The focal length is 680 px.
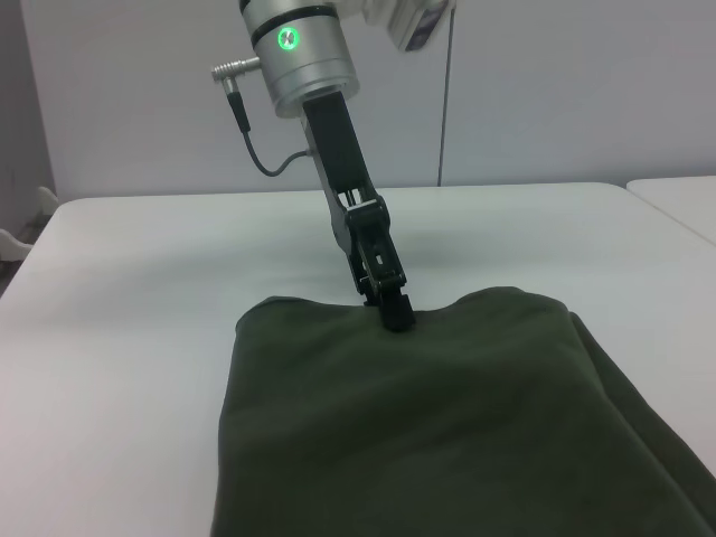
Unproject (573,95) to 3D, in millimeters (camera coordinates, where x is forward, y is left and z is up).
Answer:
(761, -233, 194)

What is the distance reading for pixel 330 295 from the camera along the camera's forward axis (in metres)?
0.523

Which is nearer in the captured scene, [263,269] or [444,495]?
[444,495]

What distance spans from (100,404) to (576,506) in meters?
0.265

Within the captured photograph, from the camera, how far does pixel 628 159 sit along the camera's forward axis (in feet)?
2.652

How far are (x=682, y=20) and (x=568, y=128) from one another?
161 millimetres

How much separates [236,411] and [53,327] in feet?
0.584

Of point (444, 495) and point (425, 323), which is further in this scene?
point (425, 323)

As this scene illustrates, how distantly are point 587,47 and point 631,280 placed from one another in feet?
1.015

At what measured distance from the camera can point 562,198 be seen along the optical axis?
74.1 cm

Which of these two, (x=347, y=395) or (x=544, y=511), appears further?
(x=347, y=395)

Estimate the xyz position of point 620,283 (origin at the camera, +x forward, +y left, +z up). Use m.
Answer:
(0.552, -0.207, -0.011)

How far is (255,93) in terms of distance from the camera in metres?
0.698

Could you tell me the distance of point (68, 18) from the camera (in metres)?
0.636

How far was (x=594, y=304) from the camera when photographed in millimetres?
519

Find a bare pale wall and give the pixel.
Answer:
[559,90]

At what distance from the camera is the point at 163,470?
0.347m

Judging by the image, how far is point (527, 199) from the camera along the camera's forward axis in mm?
735
